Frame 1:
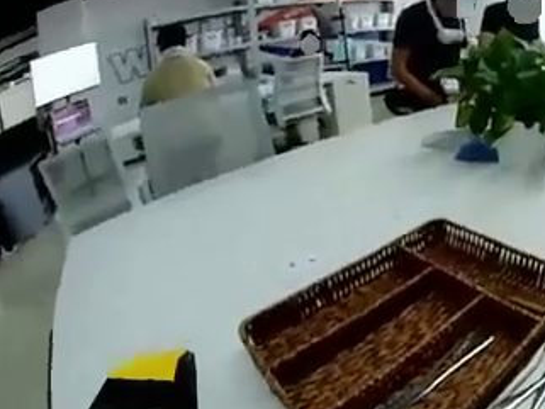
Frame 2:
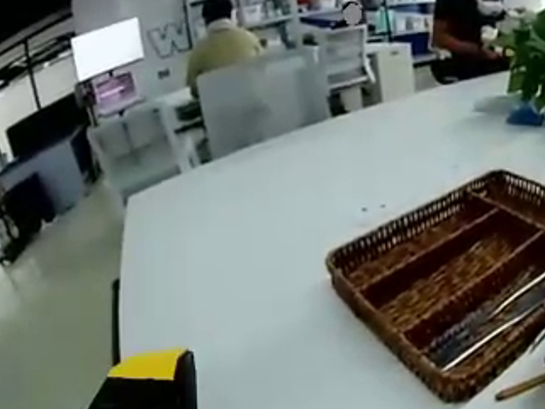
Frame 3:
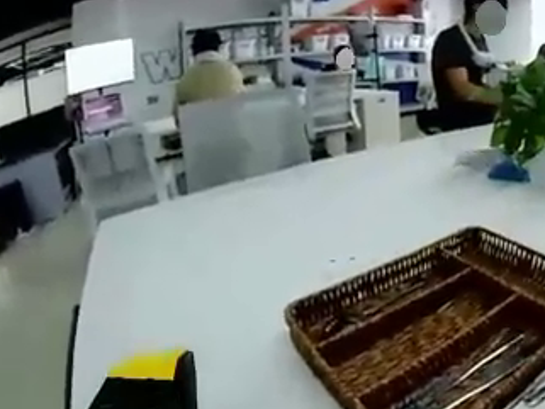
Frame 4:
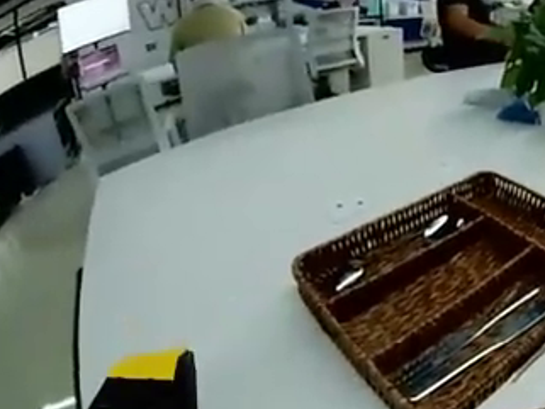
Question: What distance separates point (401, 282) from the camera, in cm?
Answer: 39.9 centimetres

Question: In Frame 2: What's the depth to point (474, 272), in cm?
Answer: 40.7 centimetres

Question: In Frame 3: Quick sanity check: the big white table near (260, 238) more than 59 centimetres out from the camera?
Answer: yes

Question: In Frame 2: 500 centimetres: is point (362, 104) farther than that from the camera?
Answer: no

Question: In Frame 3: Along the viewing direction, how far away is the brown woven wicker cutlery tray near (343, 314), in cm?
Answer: 46.4 centimetres

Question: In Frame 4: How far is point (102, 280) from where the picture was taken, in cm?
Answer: 57.3 centimetres

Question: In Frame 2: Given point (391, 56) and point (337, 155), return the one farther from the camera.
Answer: point (391, 56)

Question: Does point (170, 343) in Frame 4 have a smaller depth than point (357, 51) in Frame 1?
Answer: yes

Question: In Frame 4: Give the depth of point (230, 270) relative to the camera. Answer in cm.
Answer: 52.3 centimetres

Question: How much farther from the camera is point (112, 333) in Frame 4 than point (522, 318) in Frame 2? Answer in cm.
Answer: 14.3 centimetres

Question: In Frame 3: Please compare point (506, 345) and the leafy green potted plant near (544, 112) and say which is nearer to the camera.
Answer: point (506, 345)

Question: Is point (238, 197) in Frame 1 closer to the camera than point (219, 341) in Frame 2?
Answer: no

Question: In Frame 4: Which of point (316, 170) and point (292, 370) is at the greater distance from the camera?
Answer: point (316, 170)

